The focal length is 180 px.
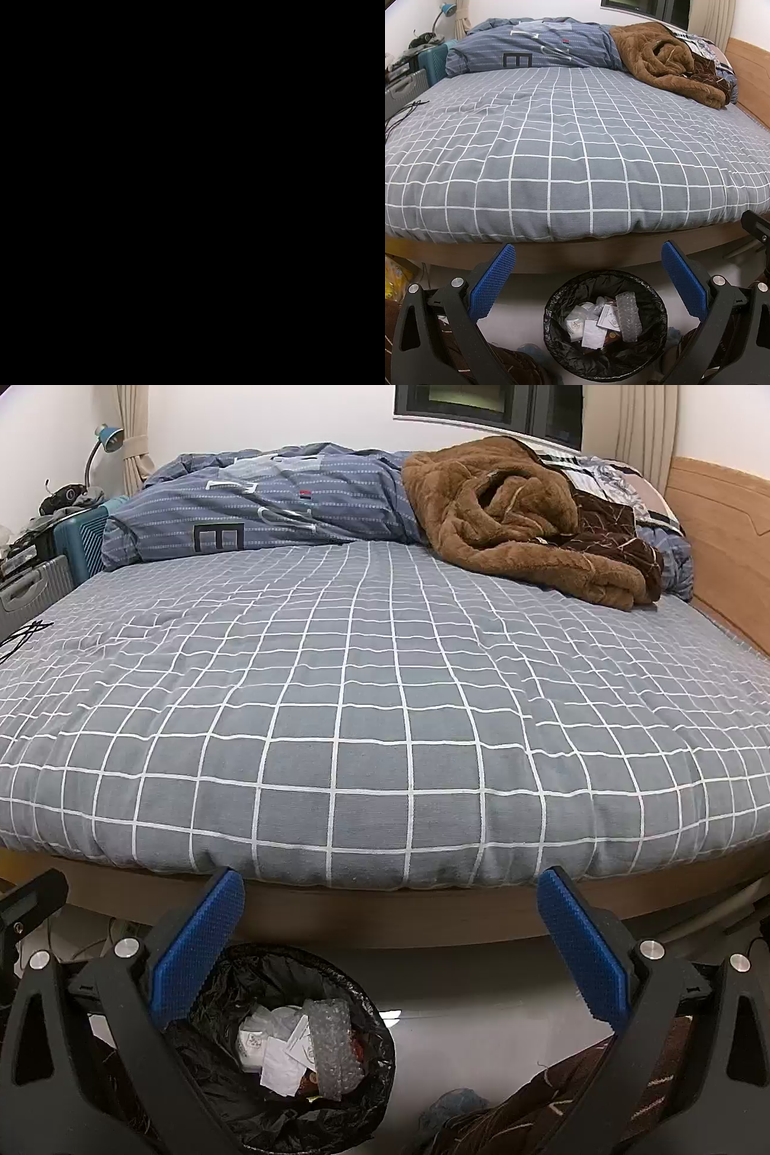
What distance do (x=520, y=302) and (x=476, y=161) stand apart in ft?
1.768

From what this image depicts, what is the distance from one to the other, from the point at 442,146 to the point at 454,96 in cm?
34.6

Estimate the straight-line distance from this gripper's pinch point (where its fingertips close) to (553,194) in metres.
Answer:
0.097

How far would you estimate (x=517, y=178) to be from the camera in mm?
215

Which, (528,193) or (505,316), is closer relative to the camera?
(528,193)

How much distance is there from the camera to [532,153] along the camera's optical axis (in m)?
0.235

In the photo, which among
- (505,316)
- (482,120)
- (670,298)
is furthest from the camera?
(670,298)

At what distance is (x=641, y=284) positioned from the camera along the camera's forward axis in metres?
0.376

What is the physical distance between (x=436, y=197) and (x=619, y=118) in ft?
1.161

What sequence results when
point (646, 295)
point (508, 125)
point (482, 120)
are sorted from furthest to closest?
point (646, 295)
point (482, 120)
point (508, 125)

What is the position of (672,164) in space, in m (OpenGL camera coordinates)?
(0.142, 0.042, -0.246)

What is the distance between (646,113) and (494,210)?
1.258 ft

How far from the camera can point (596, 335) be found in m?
0.402

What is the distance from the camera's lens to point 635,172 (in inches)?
9.24

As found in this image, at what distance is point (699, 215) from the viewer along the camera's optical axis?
0.232m

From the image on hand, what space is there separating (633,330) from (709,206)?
1.210ft

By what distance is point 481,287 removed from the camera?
68 millimetres

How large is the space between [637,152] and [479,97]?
17.22 inches

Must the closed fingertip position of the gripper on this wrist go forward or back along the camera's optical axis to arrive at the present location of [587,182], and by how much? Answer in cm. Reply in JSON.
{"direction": "forward", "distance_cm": 9.1}

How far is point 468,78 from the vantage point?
2.108 ft

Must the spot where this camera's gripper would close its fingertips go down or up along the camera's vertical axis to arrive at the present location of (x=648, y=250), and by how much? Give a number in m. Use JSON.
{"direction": "down", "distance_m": 0.083}

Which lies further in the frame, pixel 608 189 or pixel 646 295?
pixel 646 295

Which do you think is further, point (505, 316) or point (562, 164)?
point (505, 316)

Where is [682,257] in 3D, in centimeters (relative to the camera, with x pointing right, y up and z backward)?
(5.6, -3.6, -8.2)

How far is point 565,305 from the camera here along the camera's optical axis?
383mm

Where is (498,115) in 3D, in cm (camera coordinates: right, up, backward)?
(-15.8, 15.2, -31.4)

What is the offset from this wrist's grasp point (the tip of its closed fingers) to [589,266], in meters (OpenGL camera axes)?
(0.017, -0.123, -0.241)
